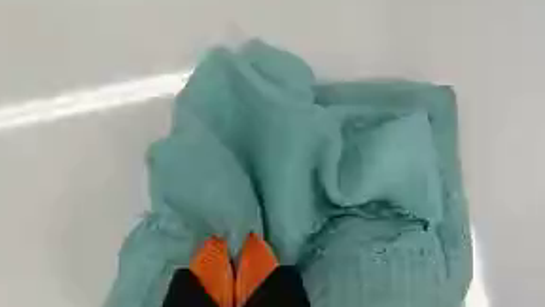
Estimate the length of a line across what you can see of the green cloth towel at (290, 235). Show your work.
Actual size ~ 14.9 cm
Edge pixels: (152, 202), (470, 280)
Apparent size = sqrt((470 - 152)**2 + (280 - 202)**2) = 327 px
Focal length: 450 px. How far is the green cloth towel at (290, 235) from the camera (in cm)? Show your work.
Depth = focal length * actual size / apparent size = 450 * 14.9 / 327 = 20.5 cm
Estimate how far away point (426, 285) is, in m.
0.196
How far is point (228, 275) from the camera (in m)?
0.158
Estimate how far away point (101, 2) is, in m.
0.250
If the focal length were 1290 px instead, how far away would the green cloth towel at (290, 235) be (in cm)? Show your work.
Depth = focal length * actual size / apparent size = 1290 * 14.9 / 327 = 58.8 cm
